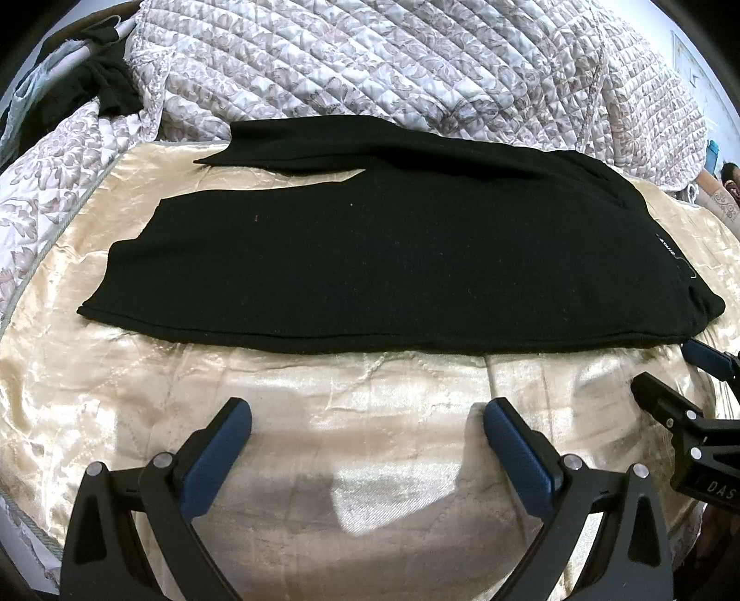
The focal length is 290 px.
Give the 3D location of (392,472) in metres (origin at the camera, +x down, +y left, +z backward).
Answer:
(0.056, -0.010, -0.091)

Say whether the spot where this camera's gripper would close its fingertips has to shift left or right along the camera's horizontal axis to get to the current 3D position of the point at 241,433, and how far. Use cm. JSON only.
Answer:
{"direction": "left", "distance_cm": 4.6}

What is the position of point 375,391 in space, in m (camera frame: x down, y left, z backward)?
(0.031, -0.004, -0.114)

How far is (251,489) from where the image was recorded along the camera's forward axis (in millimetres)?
84

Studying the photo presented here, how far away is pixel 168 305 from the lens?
13.8cm

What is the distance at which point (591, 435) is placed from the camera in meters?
0.09

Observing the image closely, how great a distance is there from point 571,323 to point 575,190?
0.20 meters

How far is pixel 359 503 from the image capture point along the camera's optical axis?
0.08 meters

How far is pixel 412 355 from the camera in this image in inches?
4.87

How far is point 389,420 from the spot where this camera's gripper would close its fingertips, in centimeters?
2.7

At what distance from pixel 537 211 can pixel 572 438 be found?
181 mm

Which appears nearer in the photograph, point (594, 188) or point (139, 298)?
point (139, 298)

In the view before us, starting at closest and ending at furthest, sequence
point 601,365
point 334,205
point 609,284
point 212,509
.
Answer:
point 212,509, point 601,365, point 609,284, point 334,205

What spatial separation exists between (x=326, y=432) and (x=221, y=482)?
44 mm

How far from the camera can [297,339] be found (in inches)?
5.04

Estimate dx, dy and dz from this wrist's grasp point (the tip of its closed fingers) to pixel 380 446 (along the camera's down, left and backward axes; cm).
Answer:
(1.4, -0.6, 3.2)

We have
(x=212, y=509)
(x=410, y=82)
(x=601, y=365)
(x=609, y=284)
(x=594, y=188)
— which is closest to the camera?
(x=212, y=509)

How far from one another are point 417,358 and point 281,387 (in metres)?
0.06

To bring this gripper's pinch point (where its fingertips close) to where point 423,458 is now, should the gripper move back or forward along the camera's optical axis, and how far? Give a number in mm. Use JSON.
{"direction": "back", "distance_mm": 36}

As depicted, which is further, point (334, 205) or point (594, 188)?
point (594, 188)

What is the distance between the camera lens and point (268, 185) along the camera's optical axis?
24.3cm

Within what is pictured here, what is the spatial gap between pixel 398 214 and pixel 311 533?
0.19 m

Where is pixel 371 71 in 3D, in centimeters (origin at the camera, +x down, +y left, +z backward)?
(-35.4, -0.9, -29.8)

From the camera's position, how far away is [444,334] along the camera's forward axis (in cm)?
12.1

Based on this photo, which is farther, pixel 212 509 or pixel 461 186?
pixel 461 186

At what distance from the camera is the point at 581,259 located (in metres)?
0.15

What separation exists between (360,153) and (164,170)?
9.94 inches
